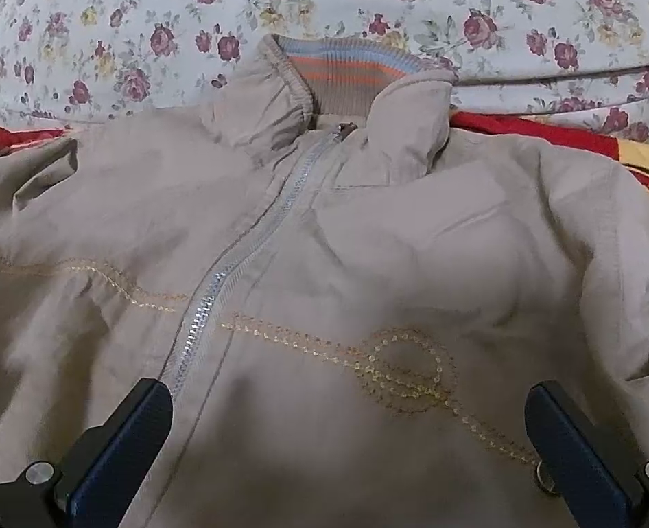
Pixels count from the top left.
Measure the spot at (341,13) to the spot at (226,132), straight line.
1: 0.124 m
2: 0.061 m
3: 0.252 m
1

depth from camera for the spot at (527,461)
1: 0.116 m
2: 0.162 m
1

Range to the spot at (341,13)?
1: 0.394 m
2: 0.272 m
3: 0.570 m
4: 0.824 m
2

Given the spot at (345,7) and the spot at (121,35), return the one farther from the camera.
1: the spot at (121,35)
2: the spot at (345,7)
1

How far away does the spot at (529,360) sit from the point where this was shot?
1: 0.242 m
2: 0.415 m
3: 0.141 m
3

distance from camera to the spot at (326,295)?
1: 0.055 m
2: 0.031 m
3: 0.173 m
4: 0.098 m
3

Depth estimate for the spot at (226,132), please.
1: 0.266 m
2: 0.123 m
1

